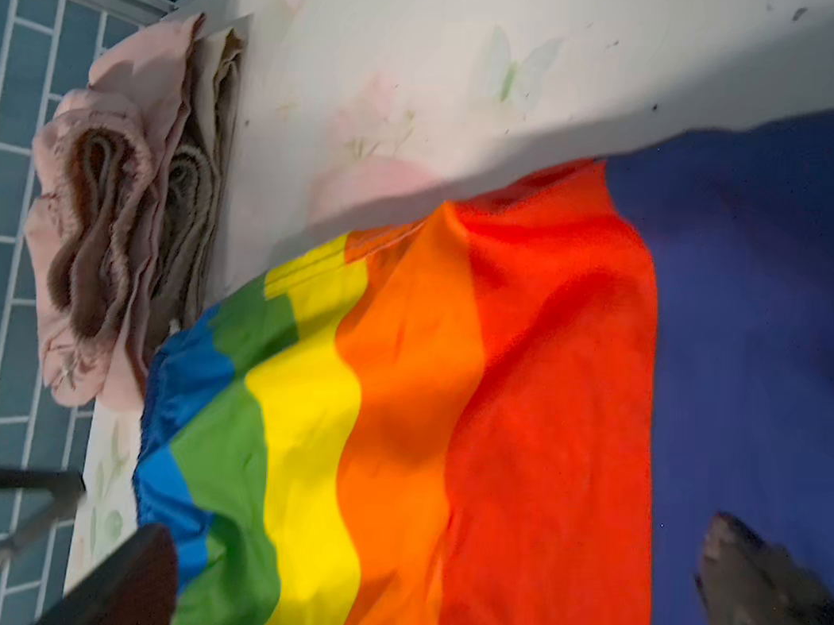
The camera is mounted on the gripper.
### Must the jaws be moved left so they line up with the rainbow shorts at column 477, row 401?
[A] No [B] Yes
[A]

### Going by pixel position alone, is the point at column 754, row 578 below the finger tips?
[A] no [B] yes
[B]

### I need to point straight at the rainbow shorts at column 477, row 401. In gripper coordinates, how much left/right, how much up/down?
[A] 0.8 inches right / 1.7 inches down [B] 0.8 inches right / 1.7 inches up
[A]

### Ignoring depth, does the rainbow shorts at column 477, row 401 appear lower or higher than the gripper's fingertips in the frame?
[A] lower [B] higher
[B]

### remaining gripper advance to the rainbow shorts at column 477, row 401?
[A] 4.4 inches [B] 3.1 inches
[B]

